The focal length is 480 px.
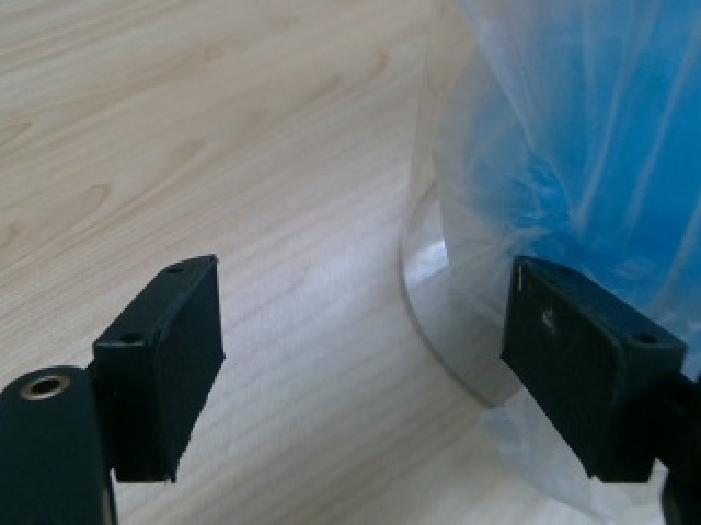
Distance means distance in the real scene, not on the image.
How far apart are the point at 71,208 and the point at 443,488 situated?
18.9cm

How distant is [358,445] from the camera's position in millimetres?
162

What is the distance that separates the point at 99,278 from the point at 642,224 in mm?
184

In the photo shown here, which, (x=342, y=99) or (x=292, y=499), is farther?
(x=342, y=99)

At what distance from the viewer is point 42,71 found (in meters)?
0.25

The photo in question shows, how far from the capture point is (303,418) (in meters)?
0.17

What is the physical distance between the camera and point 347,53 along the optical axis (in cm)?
26.5

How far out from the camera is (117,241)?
0.20 m

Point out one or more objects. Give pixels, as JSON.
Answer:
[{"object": "bag", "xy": [621, 141]}]

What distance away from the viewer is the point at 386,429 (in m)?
0.17

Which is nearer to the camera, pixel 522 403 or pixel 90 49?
pixel 522 403

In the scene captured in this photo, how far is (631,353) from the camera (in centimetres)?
7.0

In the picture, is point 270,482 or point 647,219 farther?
point 270,482

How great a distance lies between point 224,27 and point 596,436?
0.28 m

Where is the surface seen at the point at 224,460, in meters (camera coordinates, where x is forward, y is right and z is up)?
(0.156, -0.043, -0.067)

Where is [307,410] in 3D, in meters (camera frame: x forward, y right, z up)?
(0.167, -0.015, -0.052)

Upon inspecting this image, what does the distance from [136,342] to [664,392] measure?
3.03 inches

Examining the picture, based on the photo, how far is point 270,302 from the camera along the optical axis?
0.19 meters
